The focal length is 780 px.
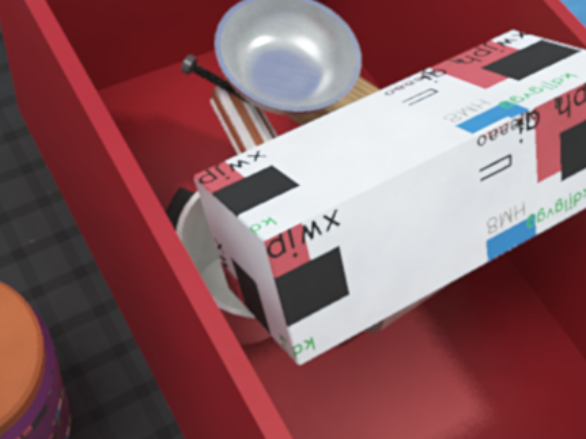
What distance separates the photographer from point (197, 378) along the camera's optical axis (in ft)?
1.16

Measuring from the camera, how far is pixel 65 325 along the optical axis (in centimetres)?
47.0

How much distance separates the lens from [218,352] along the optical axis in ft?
0.99

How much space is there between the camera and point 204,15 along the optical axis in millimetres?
549

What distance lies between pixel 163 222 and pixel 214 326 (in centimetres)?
5.1

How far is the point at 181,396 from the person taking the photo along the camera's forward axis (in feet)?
1.34

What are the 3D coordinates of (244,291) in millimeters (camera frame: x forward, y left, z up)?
(360, 23, -33)

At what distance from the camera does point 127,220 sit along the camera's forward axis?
1.173ft

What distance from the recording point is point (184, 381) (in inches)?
15.19

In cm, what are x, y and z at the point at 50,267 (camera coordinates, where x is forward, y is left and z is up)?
(48.6, 15.3, -3.0)

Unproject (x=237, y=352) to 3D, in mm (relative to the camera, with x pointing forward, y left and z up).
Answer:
(303, 22, -52)

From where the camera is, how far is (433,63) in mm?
533

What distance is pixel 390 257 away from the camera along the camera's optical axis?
0.33 metres
